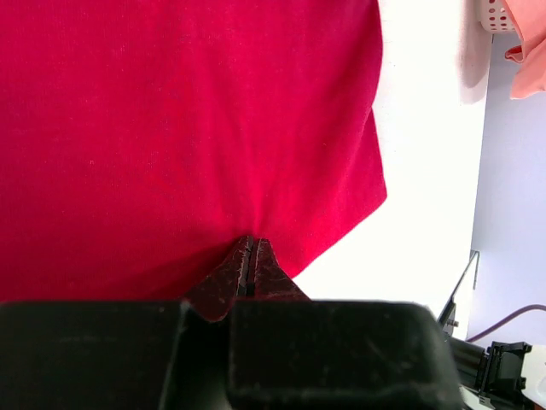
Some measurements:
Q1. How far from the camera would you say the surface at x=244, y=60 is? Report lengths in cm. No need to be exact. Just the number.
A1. 13

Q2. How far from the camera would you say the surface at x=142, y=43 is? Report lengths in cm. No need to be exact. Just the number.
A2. 10

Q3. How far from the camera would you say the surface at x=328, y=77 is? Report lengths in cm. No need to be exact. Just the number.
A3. 17

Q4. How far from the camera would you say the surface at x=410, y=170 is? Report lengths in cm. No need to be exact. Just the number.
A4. 32

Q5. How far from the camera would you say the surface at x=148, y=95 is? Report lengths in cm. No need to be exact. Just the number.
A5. 10

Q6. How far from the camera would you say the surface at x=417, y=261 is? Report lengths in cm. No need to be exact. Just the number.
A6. 38

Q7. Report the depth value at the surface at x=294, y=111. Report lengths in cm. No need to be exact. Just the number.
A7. 16

